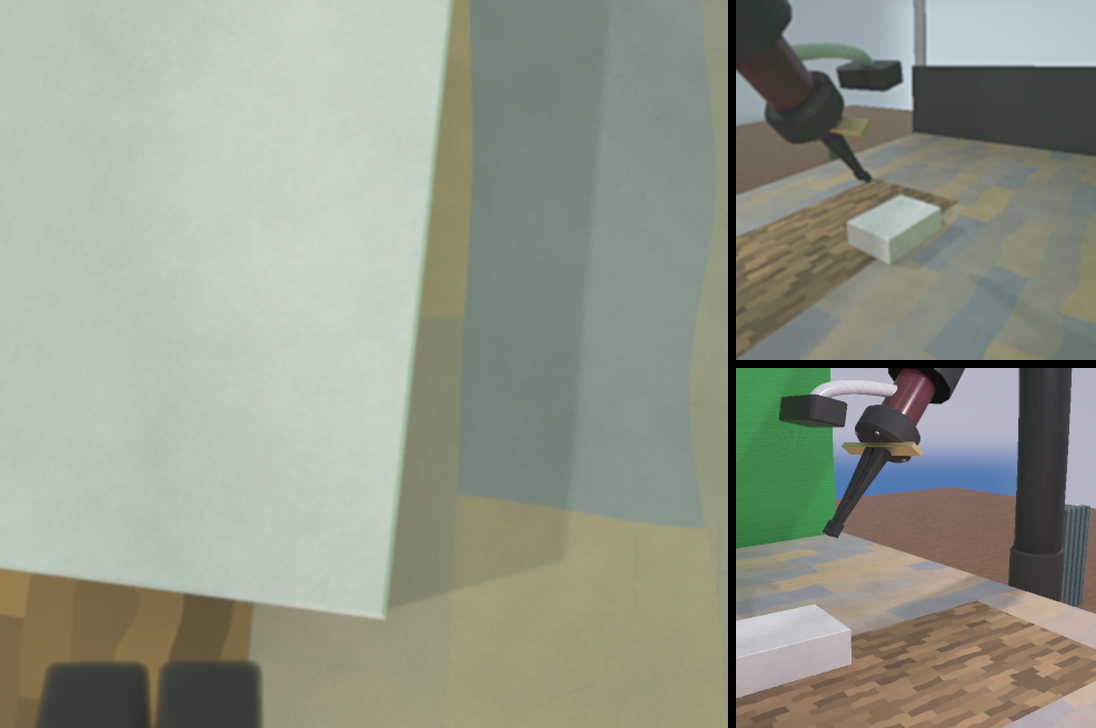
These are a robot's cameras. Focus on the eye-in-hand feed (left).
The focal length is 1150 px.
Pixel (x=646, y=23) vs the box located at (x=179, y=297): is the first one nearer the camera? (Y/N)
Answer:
N.
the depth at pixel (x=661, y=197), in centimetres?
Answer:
23.7
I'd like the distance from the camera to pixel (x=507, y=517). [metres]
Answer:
0.222
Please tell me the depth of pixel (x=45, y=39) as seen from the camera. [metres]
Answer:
0.196
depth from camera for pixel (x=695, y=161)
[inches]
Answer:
9.4
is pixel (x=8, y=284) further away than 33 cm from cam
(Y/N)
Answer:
N.
